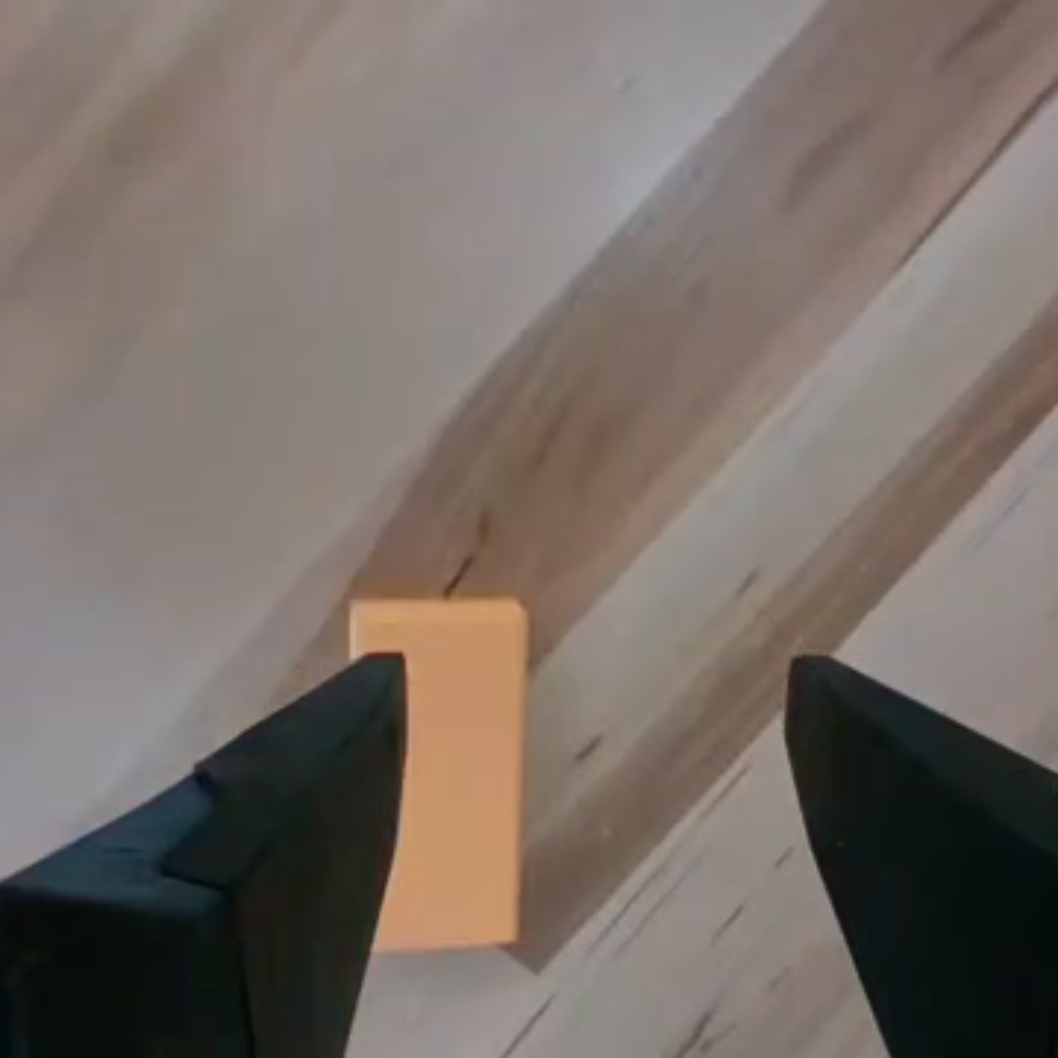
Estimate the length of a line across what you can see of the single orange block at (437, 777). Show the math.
Actual size ≈ 6.2 cm
Edges: (437, 601), (437, 950)
Size in pixels = 950 − 601 = 349 px
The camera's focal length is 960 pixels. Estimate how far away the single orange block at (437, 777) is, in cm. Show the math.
Depth = focal length × actual size ÷ size in pixels = 960 × 6.2 ÷ 349 = 17.1 cm
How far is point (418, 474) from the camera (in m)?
0.168
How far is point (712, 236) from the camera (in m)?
0.170
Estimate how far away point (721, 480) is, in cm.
17.8
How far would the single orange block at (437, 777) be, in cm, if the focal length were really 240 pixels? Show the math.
Depth = focal length × actual size ÷ size in pixels = 240 × 6.2 ÷ 349 = 4.3 cm
